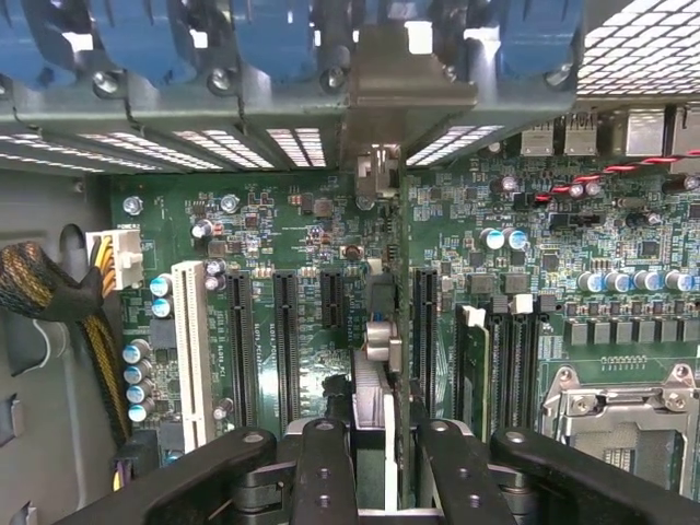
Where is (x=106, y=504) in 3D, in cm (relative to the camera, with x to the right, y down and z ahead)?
(-4.3, 4.2, 7.6)

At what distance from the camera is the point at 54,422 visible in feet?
0.513

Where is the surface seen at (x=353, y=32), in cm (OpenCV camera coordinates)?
(0.1, -4.2, 7.6)

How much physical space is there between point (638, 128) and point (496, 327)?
96 mm

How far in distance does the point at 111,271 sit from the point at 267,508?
0.367 ft

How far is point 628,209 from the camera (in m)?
0.191

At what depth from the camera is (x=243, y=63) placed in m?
0.075

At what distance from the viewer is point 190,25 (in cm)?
6.8

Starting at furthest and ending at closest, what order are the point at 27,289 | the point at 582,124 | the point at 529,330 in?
the point at 529,330, the point at 582,124, the point at 27,289

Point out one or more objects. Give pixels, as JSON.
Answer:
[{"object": "gpu", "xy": [377, 362]}]

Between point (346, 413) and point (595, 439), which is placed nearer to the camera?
point (346, 413)

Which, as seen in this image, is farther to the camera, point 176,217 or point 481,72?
point 176,217

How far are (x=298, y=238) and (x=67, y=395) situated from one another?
0.109 m

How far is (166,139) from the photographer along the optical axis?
0.099 metres

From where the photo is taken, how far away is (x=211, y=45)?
7.2 centimetres

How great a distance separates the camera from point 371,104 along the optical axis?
7.9cm

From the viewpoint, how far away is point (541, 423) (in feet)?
0.663

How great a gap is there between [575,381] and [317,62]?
18.8 cm
